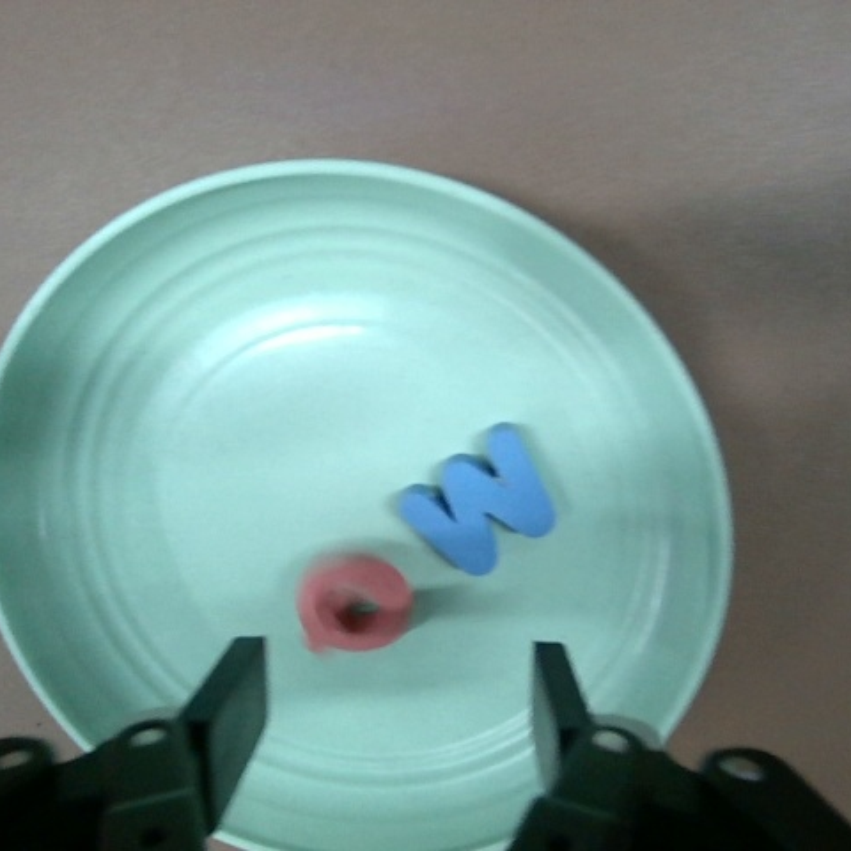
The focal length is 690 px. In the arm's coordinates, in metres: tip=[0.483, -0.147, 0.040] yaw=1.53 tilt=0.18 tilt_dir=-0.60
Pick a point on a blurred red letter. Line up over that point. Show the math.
Blurred red letter: pixel (357, 607)
Going straight down, the gripper lands at: (420, 608)
Error right in the image: about -0.018 m
Error up in the image: about 0.002 m
Image right, in the arm's axes = (cos(yaw), sin(yaw)) = (cos(1.53), sin(1.53)) = (0.041, 0.999)
Image up, in the arm's axes = (-sin(yaw), cos(yaw)) = (-0.999, 0.041)
Move = error right * image right + error up * image up = -0.018 * (0.041, 0.999) + 0.002 * (-0.999, 0.041) = (-0.003, -0.018) m
Target = tip + move = (0.483, -0.147) + (-0.003, -0.018) = (0.480, -0.165) m
Distance to move = sqrt((-0.003)^2 + (-0.018)^2) = 0.018 m
Lined up already (within 0.02 m)? 0.018 < 0.02, so yes
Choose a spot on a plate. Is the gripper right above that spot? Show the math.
Plate: pixel (135, 390)
Going straight down, the gripper lands at: (420, 608)
Error right in the image: about -0.080 m
Error up in the image: about 0.066 m
Image right, in the arm's axes = (cos(yaw), sin(yaw)) = (cos(1.53), sin(1.53)) = (0.041, 0.999)
Image up, in the arm's axes = (-sin(yaw), cos(yaw)) = (-0.999, 0.041)
Move = error right * image right + error up * image up = -0.080 * (0.041, 0.999) + 0.066 * (-0.999, 0.041) = (-0.069, -0.077) m
Target = tip + move = (0.483, -0.147) + (-0.069, -0.077) = (0.414, -0.224) m
Distance to move = sqrt((-0.069)^2 + (-0.077)^2) = 0.103 m
Lined up (within 0.02 m)? 0.103 >= 0.02, so no
